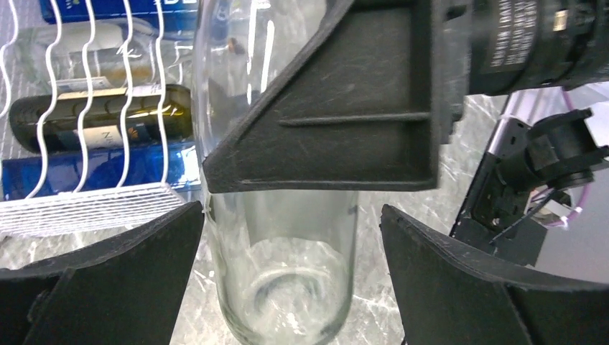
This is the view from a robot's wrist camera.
If this picture were projected onto a screen, which side would the wine rack at (93, 208) be on for the audience in front: right or left?
left

If you had to nudge the dark bottle at (100, 118) out of the gripper's reach, which direction, right or left, in the camera frame would you nudge it?
left

Dragging the wine rack at (93, 208) to the right in the image: away from the centre or toward the centre?
toward the centre

Which way, right or left, would I slide the gripper in a photo edit to move it toward the dark bottle at (100, 118)?
left

